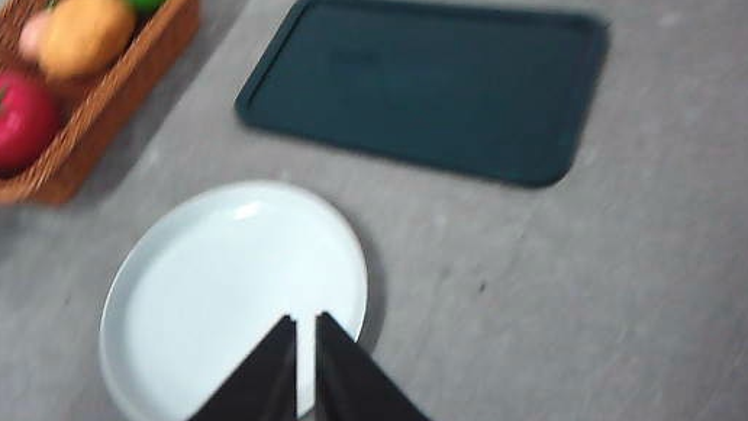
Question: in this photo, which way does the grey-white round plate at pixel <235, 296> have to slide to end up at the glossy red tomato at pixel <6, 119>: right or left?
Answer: left

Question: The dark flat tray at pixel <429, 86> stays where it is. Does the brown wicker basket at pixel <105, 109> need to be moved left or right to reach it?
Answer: right

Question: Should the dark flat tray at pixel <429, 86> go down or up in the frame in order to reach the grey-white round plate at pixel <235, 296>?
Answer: down

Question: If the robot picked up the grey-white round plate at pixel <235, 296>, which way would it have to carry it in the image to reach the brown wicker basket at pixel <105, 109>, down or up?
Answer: up

